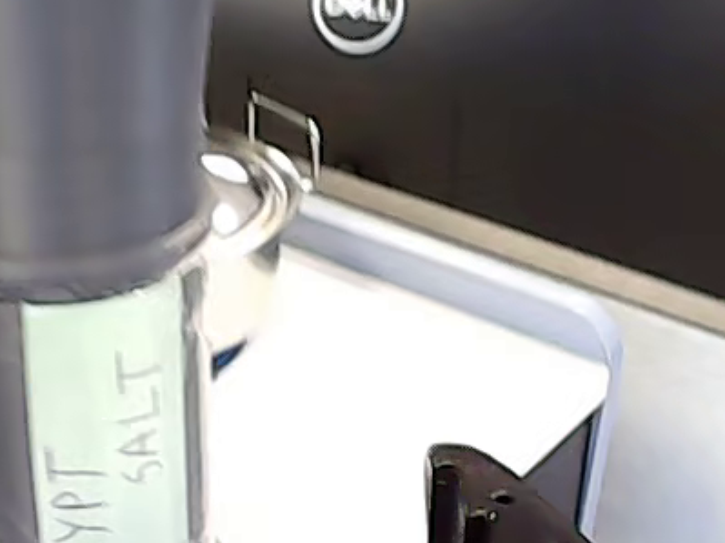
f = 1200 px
Tell me how far into the scene the point at (240, 202) sits, measured from the camera. A rough figure will do.
Its depth is about 33 cm.
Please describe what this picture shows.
The picture shows a close view of a dark-topped container with a handwritten pale green label, beside a white surface with a raised grey rim and a dark panel bearing a round logo.
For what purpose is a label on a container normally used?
Identifying the contents
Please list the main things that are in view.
Labelled container, shiny metallic object, white surface with grey rim, dark panel with logo, dark gripper-like part
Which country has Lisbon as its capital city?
Lisbon is the capital city of Portugal.
How far is it from the spot at (349, 247) over to the point at (240, 202)? A rough figure will do.
5 cm
So how far away from us is the spot at (582, 320) in this picture? A rough figure will do.
The camera is 33 cm from the spot at (582, 320).
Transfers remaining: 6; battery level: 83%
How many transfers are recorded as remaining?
There are 6 transfers remaining.
Find the depth of the spot at (222, 413). A rough figure will do.
30 cm or so.
